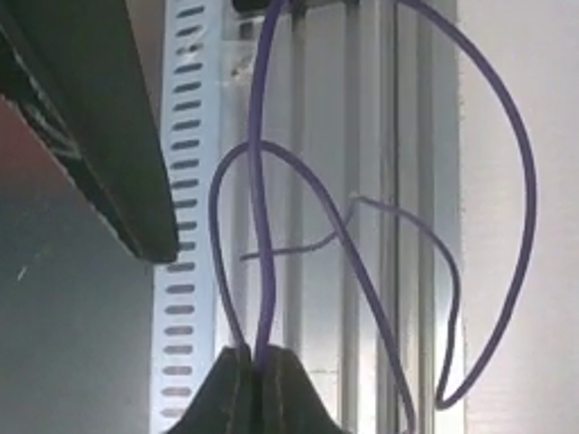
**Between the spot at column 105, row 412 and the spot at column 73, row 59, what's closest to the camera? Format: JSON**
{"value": "spot at column 73, row 59"}

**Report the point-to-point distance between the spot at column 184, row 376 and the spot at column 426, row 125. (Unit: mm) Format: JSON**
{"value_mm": 173}

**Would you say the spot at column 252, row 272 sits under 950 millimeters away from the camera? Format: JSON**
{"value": true}

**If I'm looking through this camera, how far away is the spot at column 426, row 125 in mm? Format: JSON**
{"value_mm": 417}

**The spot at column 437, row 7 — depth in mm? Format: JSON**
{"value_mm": 428}

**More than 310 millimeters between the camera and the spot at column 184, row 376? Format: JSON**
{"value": true}

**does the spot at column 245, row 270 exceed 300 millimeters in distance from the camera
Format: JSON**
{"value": true}

